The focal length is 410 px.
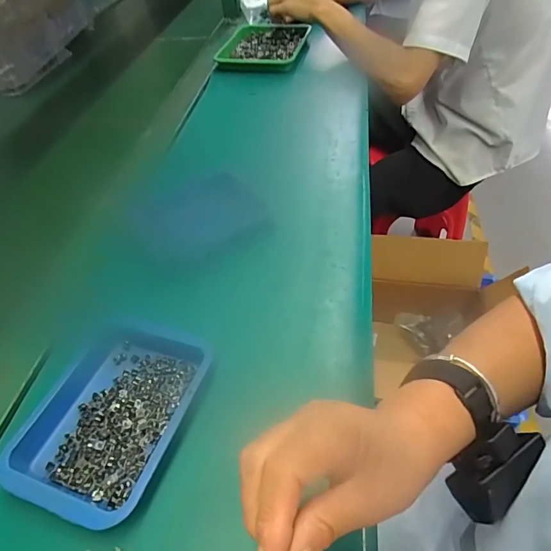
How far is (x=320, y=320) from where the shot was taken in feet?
1.309

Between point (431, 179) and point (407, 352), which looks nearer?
point (431, 179)

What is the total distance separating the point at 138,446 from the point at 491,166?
957mm

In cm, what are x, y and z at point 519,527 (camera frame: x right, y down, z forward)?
(15.1, 15.6, 25.5)

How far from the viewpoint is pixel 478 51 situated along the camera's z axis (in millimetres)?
842

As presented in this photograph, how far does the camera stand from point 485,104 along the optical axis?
905mm

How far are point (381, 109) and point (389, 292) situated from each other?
1.620ft

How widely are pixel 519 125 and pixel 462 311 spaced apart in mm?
491

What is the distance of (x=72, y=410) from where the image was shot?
1.144 feet

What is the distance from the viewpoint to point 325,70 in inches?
30.70

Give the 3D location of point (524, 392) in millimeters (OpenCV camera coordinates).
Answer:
(181, 85, 300)

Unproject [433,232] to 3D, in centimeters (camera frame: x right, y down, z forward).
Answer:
(59.6, -16.1, 155.3)

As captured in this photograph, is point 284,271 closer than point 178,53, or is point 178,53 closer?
point 284,271

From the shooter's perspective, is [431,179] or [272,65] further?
[431,179]

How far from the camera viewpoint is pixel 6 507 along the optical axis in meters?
0.302

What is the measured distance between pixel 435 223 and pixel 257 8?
91.5 cm

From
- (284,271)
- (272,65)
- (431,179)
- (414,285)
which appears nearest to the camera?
(284,271)

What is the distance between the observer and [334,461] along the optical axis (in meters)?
0.191

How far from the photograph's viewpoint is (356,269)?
0.433m

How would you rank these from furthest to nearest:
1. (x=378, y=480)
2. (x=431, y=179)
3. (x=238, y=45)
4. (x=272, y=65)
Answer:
(x=431, y=179), (x=238, y=45), (x=272, y=65), (x=378, y=480)

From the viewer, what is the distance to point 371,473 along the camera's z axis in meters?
0.205

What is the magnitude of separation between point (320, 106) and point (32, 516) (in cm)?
63.2

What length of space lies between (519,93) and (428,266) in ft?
1.441
